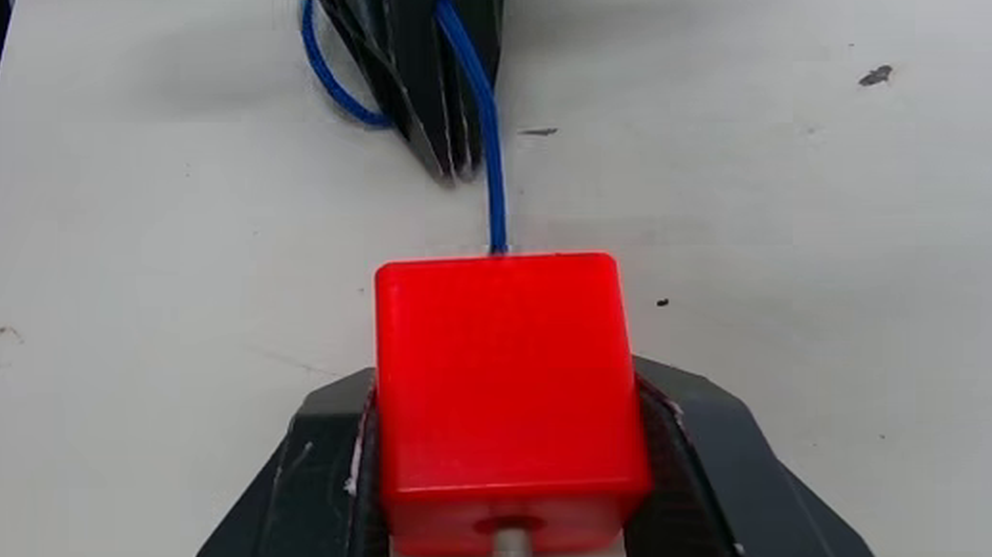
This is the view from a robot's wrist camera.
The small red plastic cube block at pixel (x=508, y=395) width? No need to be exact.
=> I'd put it at 3 centimetres.
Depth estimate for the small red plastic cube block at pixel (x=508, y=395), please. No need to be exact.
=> Looks like 8 centimetres.
